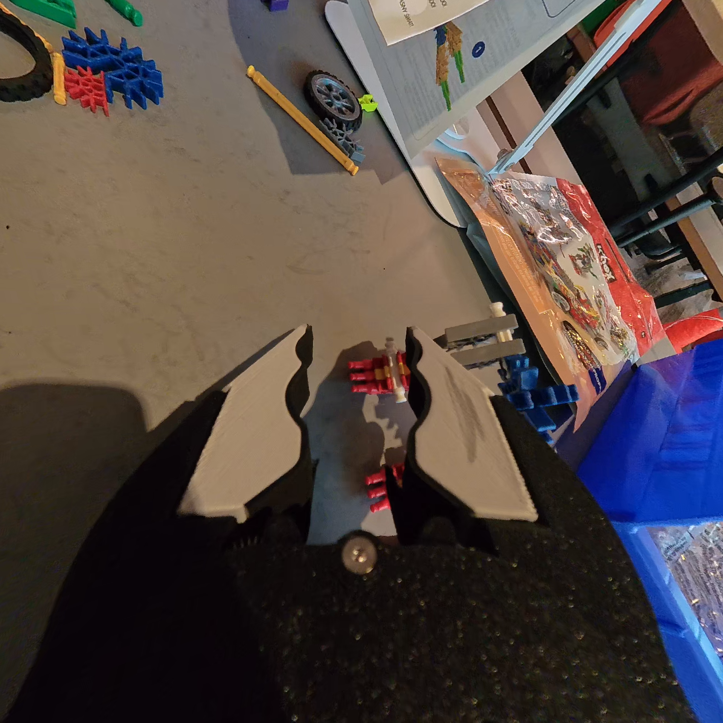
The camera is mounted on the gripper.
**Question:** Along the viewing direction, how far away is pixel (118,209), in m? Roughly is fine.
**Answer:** 0.13 metres or so.

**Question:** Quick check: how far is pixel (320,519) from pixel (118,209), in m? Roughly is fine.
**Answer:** Approximately 0.16 metres.

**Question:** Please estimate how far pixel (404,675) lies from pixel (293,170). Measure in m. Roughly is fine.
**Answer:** 0.22 metres or so.

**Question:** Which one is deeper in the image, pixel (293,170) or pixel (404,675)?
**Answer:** Pixel (293,170).

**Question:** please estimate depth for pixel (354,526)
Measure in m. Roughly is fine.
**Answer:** Maybe 0.14 metres.

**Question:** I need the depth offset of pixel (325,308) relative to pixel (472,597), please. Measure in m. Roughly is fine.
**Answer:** Around 0.12 metres deeper.

